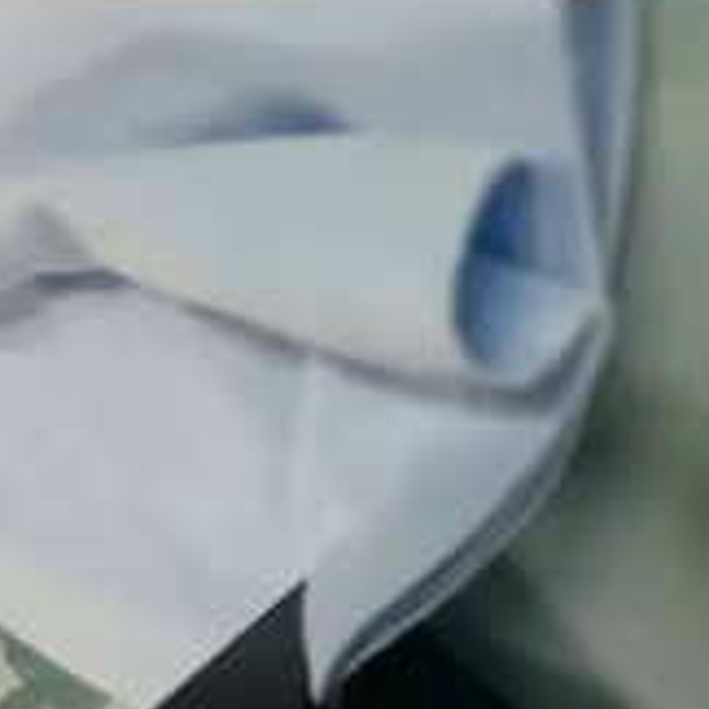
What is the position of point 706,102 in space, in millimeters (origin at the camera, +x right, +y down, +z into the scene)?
(42, -30, 124)

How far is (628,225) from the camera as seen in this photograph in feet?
0.45

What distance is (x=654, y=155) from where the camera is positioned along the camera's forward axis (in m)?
0.13

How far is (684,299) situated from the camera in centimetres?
13.6

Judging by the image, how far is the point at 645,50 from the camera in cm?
12.7

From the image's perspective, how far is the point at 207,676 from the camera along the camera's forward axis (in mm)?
144

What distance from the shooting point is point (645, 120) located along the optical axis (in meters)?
0.13

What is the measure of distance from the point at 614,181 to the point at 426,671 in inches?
2.93

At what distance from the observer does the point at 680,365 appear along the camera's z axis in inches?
5.55

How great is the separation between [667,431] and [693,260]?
27 millimetres

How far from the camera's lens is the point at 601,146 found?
0.14 meters

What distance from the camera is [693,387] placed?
0.14m

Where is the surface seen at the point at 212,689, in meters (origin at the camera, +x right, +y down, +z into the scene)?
(-0.020, 0.047, 0.139)

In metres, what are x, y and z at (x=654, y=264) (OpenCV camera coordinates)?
(0.040, -0.012, 0.137)
